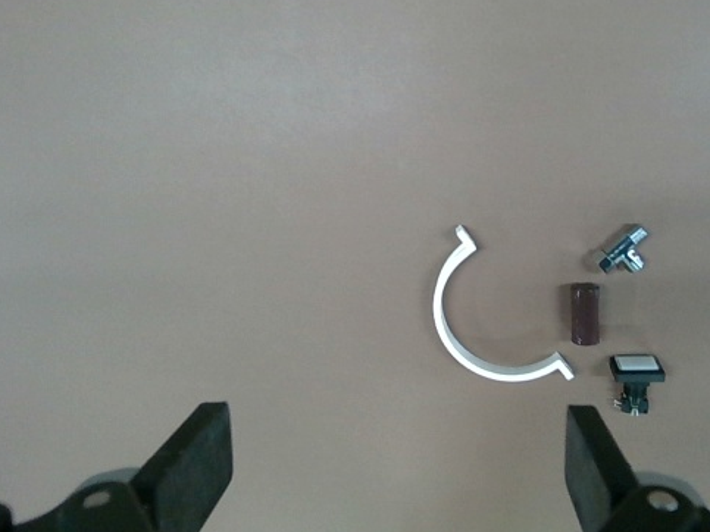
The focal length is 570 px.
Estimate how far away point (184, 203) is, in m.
0.633
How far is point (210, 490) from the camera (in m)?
0.135
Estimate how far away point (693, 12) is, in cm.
55.5
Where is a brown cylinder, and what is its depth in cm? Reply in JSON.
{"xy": [585, 315], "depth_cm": 59.1}
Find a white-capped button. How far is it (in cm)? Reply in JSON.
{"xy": [637, 372], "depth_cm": 59.0}
